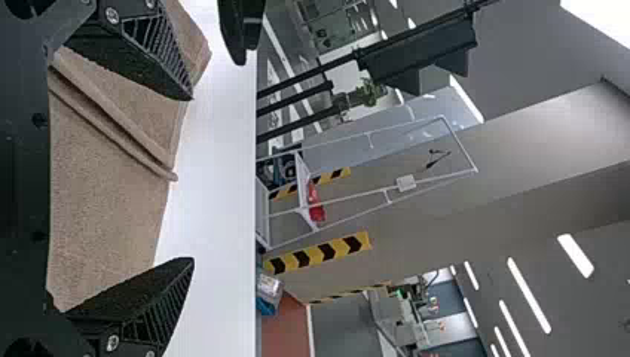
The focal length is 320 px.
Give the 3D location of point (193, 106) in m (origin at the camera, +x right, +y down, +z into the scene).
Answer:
(-0.194, -0.109, 0.494)

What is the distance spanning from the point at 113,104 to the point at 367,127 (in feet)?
8.794

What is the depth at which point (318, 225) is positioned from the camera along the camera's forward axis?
2.343 m

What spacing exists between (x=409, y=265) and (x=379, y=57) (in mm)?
1572

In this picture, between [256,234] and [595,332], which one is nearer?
[256,234]

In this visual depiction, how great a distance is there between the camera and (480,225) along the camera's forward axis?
2.208m

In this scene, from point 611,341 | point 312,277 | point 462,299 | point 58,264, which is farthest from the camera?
point 462,299

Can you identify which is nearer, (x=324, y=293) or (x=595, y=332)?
(x=324, y=293)

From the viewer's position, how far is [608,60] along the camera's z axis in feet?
7.125

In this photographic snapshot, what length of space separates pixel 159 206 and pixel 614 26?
239.2cm

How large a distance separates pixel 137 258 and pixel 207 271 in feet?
0.432

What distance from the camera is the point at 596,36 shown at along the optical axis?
7.201 feet

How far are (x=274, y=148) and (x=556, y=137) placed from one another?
230.2 cm

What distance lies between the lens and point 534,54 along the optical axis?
2.975m

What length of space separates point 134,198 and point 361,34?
37.491ft

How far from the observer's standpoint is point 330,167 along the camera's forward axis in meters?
2.684

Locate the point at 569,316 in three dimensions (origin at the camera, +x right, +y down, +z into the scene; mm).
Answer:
(3230, 1796, 4132)

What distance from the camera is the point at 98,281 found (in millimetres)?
236

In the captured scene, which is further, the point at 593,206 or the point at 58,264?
the point at 593,206

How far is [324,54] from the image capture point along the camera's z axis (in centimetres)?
1094.0

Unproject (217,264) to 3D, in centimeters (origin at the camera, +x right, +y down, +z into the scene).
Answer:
(-13.4, 11.4, 42.1)

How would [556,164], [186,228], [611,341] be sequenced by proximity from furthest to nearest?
[611,341] > [556,164] > [186,228]

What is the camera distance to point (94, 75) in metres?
0.293
